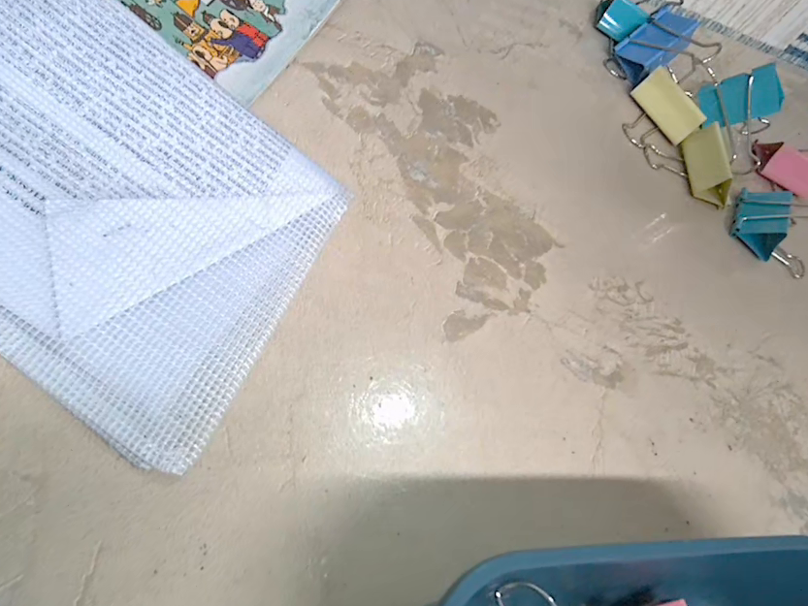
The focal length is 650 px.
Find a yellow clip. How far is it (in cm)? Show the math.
Position in the image: (662, 99)
Endpoints: (645, 77), (693, 132)
Apparent span = √((693 - 645)² + (132 - 77)²) = 73 px
Actual span ≈ 5.2 cm
Distance = focal length × actual span / apparent span = 650 × 5.2 / 73 = 46.3 cm
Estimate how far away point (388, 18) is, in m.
0.40
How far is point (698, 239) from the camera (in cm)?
45.6
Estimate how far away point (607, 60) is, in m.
0.50
